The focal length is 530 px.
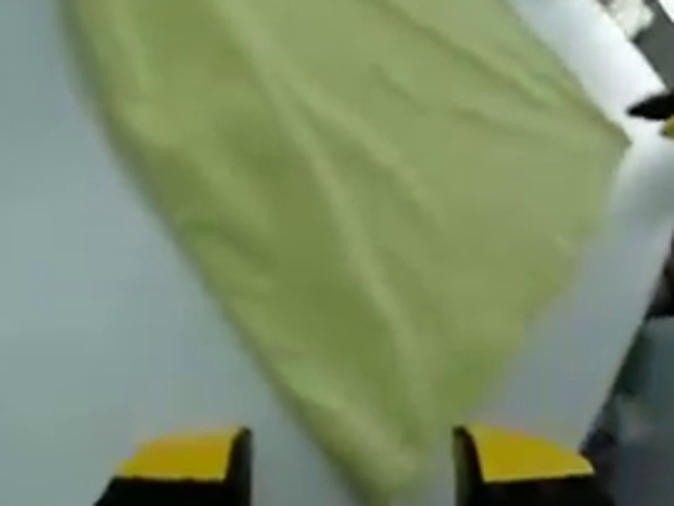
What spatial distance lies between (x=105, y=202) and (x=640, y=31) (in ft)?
8.494

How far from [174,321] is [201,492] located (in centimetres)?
5.7

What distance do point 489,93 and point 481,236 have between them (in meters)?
0.110

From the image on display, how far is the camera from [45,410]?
10.4 cm

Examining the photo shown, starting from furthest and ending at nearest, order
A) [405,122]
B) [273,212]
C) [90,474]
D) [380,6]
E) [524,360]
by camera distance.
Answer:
[380,6]
[405,122]
[524,360]
[273,212]
[90,474]

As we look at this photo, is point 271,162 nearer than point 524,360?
Yes

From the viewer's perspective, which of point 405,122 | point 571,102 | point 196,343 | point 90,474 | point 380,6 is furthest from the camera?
point 571,102

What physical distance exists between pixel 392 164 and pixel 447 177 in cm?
3.1

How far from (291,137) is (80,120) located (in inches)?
2.87

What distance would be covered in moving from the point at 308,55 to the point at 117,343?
14.3cm

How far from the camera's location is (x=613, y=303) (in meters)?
0.255

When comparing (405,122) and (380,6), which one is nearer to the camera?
(405,122)

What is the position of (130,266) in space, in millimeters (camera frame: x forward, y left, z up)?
(132, 54, -4)

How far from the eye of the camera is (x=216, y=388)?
0.427 feet

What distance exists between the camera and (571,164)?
301 mm

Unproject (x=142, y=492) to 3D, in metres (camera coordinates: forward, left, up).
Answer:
(0.082, 0.034, -0.043)

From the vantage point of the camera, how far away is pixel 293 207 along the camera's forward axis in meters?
0.169

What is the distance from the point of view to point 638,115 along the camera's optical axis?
0.386 meters

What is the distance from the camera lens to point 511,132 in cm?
27.5

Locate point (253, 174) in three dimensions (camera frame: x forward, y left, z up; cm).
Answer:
(16.6, 2.7, 2.5)

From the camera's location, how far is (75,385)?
0.111m

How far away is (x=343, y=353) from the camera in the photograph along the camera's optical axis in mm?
155

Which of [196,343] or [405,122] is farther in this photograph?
[405,122]
